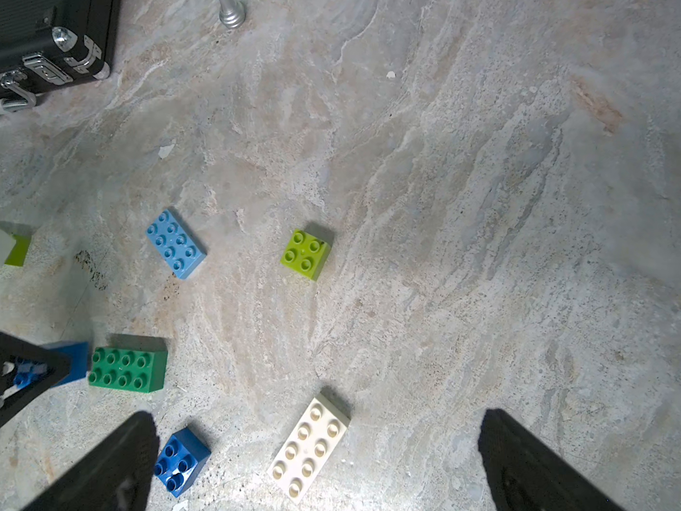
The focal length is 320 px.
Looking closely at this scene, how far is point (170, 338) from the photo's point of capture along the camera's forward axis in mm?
298

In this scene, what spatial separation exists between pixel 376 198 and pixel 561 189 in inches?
5.77

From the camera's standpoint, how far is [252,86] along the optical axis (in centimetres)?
33.7

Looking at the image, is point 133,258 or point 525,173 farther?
point 133,258

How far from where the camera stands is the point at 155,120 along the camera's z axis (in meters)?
0.35

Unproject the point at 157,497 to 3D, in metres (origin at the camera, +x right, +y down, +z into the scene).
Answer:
(-0.159, 0.194, 0.273)

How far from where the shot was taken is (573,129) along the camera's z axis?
284mm

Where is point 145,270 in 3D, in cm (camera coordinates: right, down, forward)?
(-19.9, 1.4, 31.4)

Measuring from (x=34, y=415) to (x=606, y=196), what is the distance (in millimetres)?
547

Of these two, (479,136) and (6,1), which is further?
(6,1)

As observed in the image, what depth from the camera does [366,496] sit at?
25.4cm

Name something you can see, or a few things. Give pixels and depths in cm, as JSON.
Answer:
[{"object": "white brick", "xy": [310, 446], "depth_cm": 26.3}]

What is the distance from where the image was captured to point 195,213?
31.9cm

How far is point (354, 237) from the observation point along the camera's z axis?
29.2 cm

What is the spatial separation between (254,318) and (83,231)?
0.736 ft

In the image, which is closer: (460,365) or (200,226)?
(460,365)

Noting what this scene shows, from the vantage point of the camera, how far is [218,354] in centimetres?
28.9

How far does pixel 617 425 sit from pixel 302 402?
0.22 m
